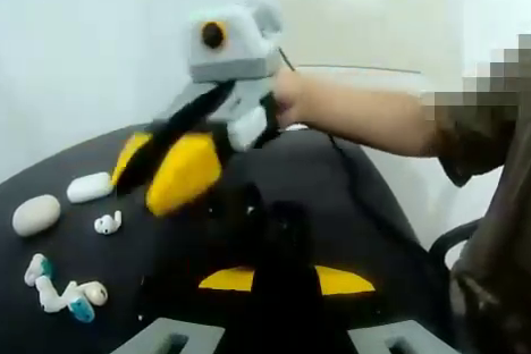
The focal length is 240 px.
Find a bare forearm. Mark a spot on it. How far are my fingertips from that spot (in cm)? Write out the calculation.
Where the fingertips would meet: pixel (283, 247), depth ≈ 12.4 cm
Bare forearm: pixel (385, 120), depth ≈ 26.0 cm
Forward = object depth - fingertip depth = 26.0 - 12.4 = 13.6 cm
Right of the fingertips ≈ 11.4 cm
Down from the fingertips ≈ -9.0 cm
Total distance = √(forward² + right² + down²) = √(13.6² + 11.4² + (-9.0)²) = 19.9 cm
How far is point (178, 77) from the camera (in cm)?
69.9
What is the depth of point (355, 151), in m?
0.356
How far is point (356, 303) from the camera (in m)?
0.070
